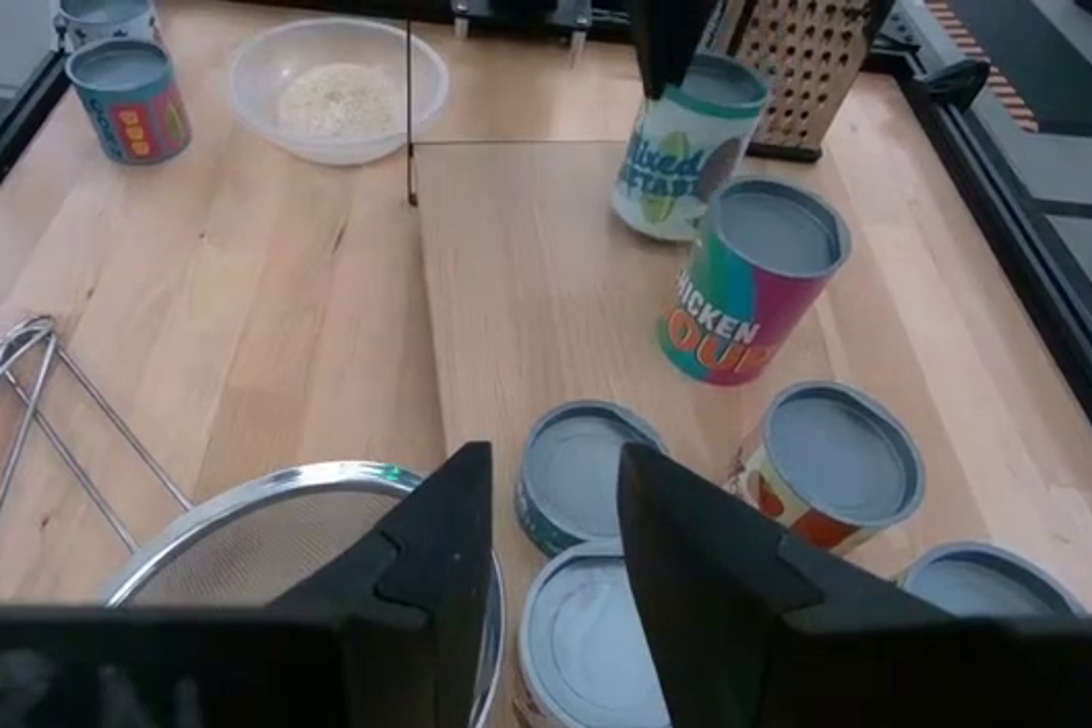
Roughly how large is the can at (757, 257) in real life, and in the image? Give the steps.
True span ≈ 10.3 cm
Opposite edges: (678, 365), (807, 191)
Apparent span = √((807 - 678)² + (365 - 191)²) = 217 px
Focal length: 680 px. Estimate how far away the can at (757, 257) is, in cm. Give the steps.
Depth = focal length × true span / apparent span = 680 × 10.3 / 217 = 32.3 cm
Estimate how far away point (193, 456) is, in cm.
34.6
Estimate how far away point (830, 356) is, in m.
0.42
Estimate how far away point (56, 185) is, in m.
0.46
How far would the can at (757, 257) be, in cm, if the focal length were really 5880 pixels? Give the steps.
Depth = focal length × true span / apparent span = 5880 × 10.3 / 217 = 279.1 cm
